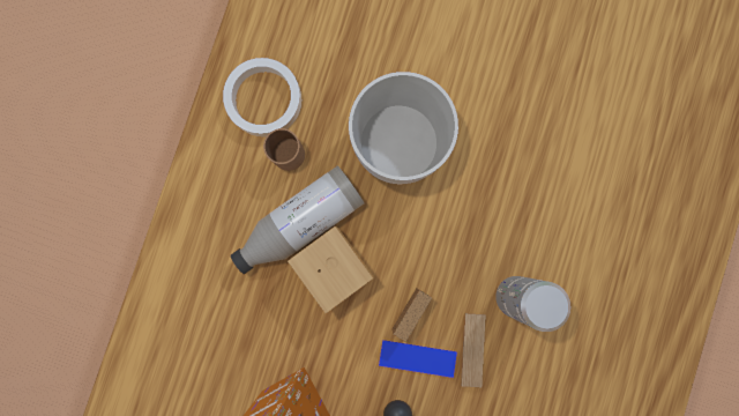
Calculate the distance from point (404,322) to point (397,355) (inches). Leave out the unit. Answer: 2.5
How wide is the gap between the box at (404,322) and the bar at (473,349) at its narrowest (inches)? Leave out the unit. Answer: 2.0
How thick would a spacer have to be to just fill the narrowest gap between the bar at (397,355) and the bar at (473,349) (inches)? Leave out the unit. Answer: 0.3
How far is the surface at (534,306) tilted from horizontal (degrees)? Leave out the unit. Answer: 0
